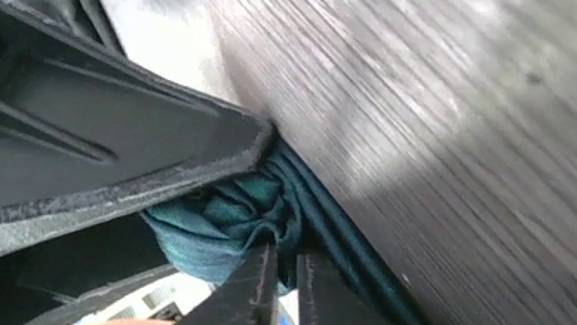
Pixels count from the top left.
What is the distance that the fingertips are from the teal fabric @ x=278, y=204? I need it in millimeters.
16 mm
